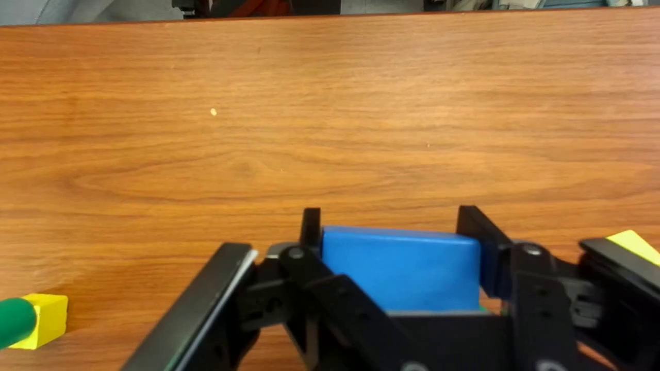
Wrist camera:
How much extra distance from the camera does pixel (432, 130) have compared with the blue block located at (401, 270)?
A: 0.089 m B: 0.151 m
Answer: B
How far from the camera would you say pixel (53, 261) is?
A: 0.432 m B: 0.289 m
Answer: B
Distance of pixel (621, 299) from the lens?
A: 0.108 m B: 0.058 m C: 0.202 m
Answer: A
